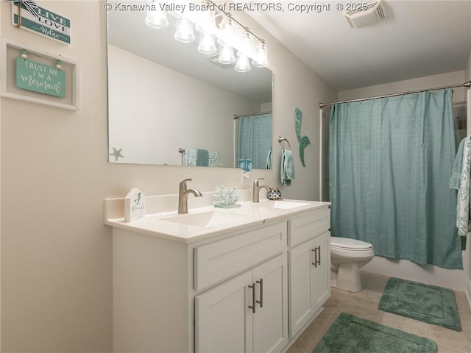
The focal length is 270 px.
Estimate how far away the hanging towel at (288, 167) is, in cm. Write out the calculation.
Endpoints: (285, 148), (288, 185)
Actual span ≈ 32.6 cm
Span in the image = √((288 − 285)² + (185 − 148)²) = 37 px
Distance from the camera = focal length × actual span ÷ span in the image = 270 × 32.6 ÷ 37 = 237.9 cm
